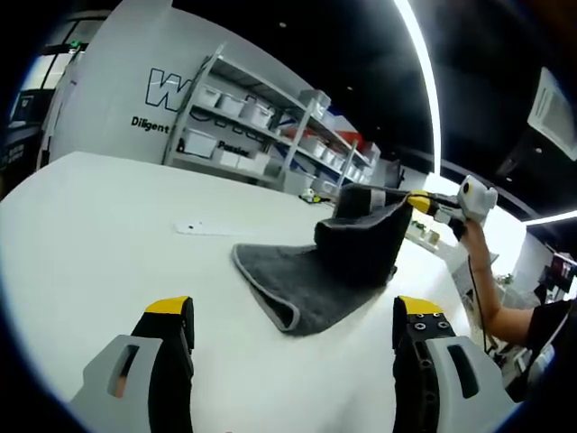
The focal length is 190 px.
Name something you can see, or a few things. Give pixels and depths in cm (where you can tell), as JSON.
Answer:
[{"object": "white table", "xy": [109, 225]}, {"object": "dark grey towel", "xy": [306, 280], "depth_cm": 29.7}]

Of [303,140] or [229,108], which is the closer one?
[229,108]

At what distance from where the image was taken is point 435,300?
39.4 cm

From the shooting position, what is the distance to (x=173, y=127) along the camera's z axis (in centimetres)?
186.2

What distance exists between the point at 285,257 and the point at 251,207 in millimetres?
313

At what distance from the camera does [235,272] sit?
25.5cm

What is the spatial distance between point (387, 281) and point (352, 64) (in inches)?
119.24

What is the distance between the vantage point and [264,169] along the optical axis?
2800mm

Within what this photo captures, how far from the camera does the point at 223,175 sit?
8.708ft

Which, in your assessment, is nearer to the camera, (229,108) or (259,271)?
(259,271)

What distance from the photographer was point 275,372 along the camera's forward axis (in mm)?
127

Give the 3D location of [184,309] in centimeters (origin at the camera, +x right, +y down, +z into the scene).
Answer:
(-6.0, 5.2, 8.4)

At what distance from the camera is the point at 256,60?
214.3 centimetres

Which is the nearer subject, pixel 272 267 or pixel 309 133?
pixel 272 267

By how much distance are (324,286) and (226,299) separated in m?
0.164

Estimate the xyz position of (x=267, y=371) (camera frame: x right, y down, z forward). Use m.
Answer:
(-0.022, 0.135, 0.125)

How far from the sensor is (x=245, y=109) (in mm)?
2013

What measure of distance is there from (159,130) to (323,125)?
2442 millimetres
